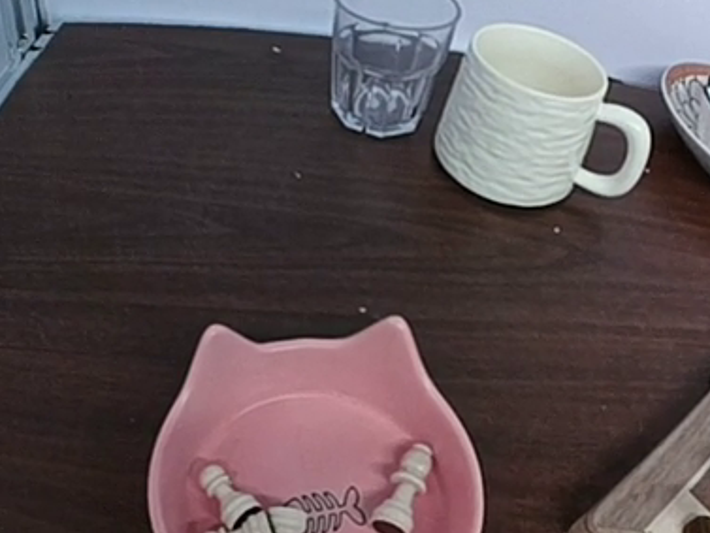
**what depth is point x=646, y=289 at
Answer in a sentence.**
From where the picture was taken, point x=646, y=289 is about 364 mm away.

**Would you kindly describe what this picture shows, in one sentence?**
A dark wooden table holds a pink cat-shaped bowl with white chess pieces in it, a clear drinking glass, a white mug, and parts of a patterned dish and a wooden-looking object at the right edge.

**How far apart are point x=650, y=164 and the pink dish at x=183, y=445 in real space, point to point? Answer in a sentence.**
The segment joining point x=650, y=164 and the pink dish at x=183, y=445 has a length of 400 mm.

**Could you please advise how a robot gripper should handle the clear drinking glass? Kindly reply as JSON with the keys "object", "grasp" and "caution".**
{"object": "clear drinking glass", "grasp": "Close the gripper gently around the sides of the glass and keep it upright while lifting.", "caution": "Glass can break and be slippery, so use light, steady force, move slowly, and avoid bumping the mug beside it."}

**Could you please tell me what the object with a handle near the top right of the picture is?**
It is a white mug with a textured, rippled surface.

